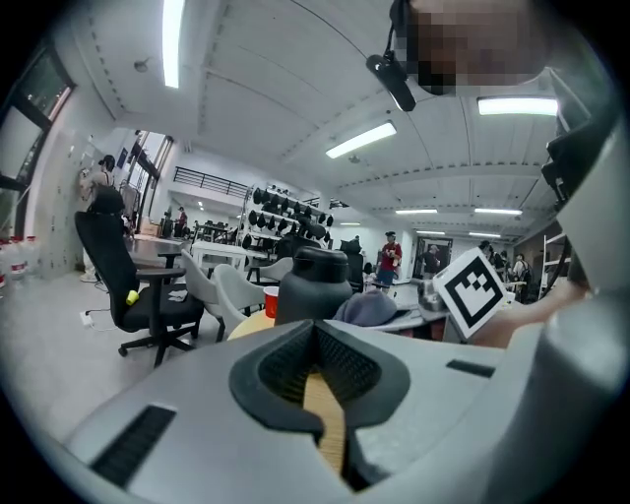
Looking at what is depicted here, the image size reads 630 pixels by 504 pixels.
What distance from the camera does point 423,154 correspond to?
2.05m

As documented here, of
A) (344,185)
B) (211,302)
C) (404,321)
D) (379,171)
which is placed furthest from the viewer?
(344,185)

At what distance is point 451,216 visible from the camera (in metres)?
3.92

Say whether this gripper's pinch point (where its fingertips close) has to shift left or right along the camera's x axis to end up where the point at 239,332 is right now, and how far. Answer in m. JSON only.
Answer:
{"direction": "left", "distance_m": 0.178}

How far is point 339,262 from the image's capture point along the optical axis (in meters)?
0.23

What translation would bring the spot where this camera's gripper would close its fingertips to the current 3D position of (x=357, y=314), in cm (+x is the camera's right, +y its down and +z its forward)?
(5.0, 3.2, 7.0)

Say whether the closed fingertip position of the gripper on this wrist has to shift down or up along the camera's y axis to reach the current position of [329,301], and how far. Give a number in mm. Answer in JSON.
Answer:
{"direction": "down", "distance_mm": 26}

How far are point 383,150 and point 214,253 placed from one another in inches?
123.09

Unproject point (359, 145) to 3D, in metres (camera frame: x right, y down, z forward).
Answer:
(0.682, -1.521, 1.884)

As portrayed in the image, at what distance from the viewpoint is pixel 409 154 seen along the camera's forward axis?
2.19 meters

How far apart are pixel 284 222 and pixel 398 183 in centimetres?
273.3

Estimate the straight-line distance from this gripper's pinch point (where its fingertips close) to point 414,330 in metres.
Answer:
0.12

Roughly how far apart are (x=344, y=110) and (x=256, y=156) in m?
2.25

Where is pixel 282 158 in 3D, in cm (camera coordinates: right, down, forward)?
(-74.4, -213.8, 320.7)

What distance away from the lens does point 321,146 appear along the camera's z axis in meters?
2.59

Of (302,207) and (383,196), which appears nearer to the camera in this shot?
(302,207)

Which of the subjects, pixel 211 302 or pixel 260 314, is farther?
pixel 211 302

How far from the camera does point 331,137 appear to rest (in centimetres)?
228.7

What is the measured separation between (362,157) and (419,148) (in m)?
1.12

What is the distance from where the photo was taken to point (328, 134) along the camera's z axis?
206.6cm

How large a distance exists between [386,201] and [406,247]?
70.94 inches

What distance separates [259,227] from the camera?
2688 mm

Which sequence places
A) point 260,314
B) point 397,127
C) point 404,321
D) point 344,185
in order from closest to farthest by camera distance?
point 404,321 < point 260,314 < point 397,127 < point 344,185

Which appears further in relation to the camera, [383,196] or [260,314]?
[383,196]

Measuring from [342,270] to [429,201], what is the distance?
507.6 centimetres

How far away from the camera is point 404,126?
1.63 meters

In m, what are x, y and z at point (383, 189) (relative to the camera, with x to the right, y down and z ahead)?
(1.963, -1.657, 3.797)
